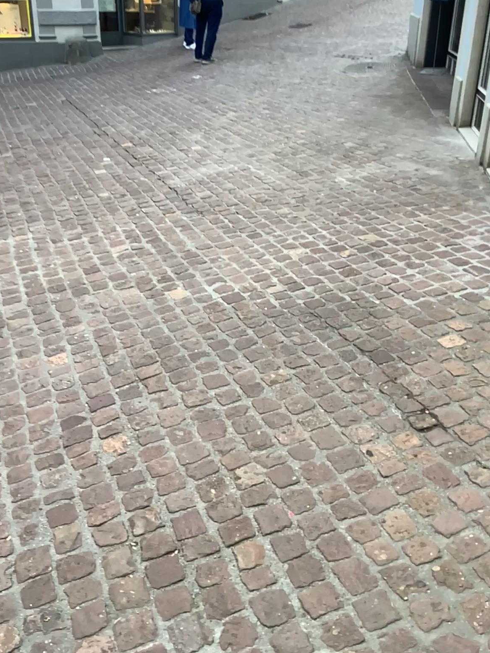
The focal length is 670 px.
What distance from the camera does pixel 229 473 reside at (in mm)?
2181

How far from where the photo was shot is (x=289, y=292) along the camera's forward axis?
3.29 metres

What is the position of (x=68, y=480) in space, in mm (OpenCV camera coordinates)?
(-580, 503, 2240)

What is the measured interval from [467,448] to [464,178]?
2988mm

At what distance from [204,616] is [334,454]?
70cm

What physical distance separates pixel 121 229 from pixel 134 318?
4.20 ft

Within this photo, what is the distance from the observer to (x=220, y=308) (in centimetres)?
321

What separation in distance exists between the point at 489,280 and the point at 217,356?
1435 millimetres

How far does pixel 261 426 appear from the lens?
2.38 meters

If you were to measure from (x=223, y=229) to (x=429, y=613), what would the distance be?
2.87 metres

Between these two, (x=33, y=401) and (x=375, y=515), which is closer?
(x=375, y=515)

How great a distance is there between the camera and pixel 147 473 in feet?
7.29

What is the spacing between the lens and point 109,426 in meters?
2.48

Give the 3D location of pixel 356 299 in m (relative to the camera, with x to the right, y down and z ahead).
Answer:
(0.53, -0.13, 3.17)

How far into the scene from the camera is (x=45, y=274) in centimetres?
384

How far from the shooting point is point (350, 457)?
2.19 m

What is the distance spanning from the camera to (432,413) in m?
2.36

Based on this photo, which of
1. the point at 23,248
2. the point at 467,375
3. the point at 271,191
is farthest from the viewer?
the point at 271,191

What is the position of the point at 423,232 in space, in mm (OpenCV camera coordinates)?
(1031, -542, 3868)

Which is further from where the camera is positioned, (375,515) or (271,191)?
(271,191)

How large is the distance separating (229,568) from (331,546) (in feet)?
0.93

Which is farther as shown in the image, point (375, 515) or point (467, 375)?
point (467, 375)

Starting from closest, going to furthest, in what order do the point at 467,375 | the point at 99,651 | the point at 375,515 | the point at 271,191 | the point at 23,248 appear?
1. the point at 99,651
2. the point at 375,515
3. the point at 467,375
4. the point at 23,248
5. the point at 271,191
